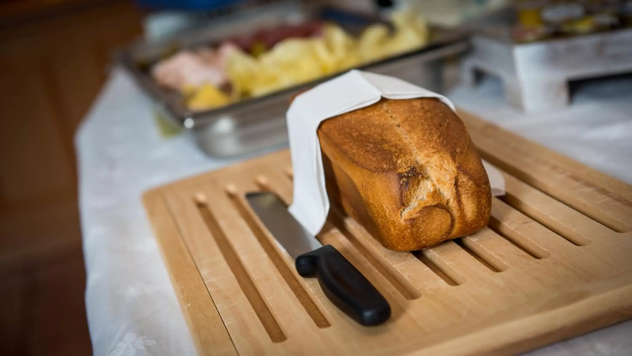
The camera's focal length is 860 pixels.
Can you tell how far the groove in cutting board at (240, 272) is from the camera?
73.7 centimetres
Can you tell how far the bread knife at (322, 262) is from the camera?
65.9 centimetres
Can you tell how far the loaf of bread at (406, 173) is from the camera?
68.0 centimetres
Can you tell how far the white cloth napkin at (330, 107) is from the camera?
75.5 centimetres
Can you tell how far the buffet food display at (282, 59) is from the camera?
107.0 centimetres
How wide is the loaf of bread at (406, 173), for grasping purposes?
11.9 centimetres
